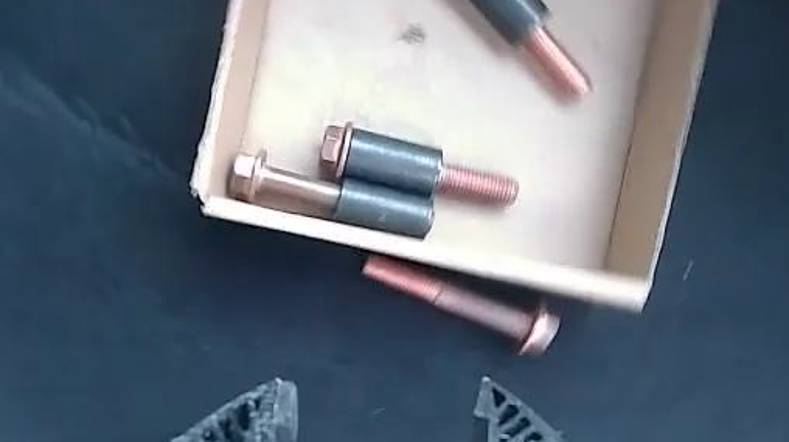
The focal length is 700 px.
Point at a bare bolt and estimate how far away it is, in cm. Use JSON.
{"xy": [460, 304], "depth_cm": 26.9}
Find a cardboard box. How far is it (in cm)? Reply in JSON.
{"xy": [336, 42], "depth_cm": 26.5}
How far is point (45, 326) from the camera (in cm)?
26.9
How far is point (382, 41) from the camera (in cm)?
26.5
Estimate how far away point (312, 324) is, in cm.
27.6
